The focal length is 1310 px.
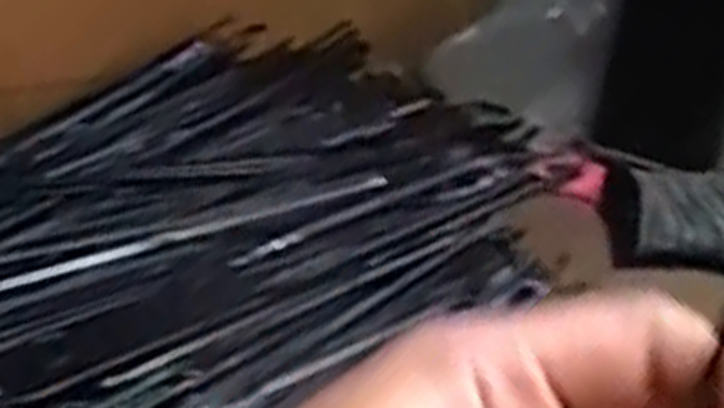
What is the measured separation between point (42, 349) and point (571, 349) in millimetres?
300

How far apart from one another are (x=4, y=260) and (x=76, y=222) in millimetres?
40

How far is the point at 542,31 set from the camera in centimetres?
80.3

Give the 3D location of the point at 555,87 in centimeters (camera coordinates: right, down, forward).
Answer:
(11.3, -6.9, 77.9)

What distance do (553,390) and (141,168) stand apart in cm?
36.3

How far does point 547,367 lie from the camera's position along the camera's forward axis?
0.795ft

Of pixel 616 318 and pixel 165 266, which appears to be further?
pixel 165 266

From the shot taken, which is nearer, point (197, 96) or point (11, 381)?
point (11, 381)

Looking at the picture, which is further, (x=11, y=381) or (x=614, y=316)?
(x=11, y=381)

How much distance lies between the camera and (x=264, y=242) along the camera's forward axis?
1.806 ft

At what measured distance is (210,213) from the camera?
22.00 inches

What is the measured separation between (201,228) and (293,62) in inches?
4.95

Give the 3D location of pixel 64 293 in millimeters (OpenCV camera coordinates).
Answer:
(-117, 35, 512)

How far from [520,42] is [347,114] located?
0.684 feet

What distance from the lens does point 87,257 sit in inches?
20.85

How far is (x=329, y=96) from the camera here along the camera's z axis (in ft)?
2.094

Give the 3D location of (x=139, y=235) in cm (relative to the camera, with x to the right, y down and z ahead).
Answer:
(-9.3, 1.3, 54.6)

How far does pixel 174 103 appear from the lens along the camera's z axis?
0.617 metres

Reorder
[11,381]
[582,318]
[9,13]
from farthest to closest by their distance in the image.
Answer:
[9,13], [11,381], [582,318]

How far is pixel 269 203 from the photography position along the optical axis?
22.27 inches

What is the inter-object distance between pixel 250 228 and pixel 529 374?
0.329 m

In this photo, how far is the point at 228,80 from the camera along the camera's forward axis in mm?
628

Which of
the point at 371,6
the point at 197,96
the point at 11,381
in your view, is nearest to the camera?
the point at 11,381
